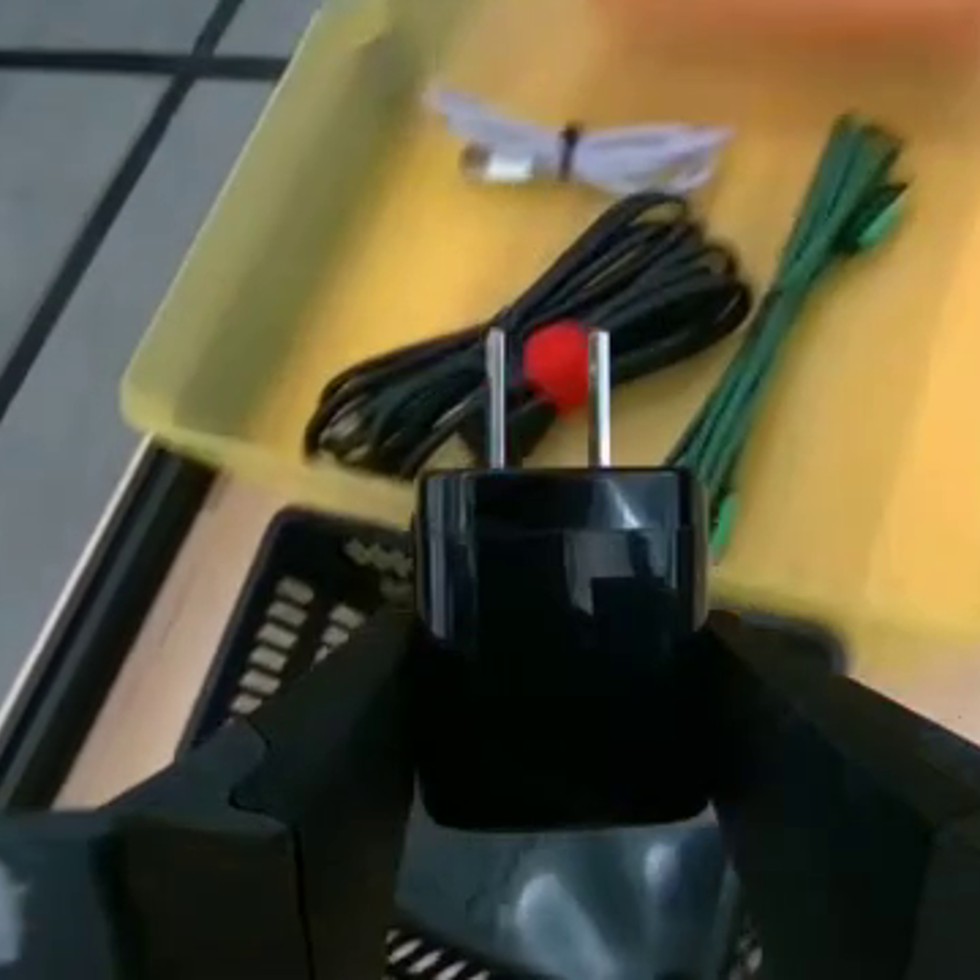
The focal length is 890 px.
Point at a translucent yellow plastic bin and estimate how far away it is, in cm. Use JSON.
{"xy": [360, 254], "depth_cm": 34.3}
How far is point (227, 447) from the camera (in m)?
0.250
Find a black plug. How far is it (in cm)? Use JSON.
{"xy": [562, 548], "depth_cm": 9.2}
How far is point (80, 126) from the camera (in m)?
2.054
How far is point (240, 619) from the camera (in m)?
0.236
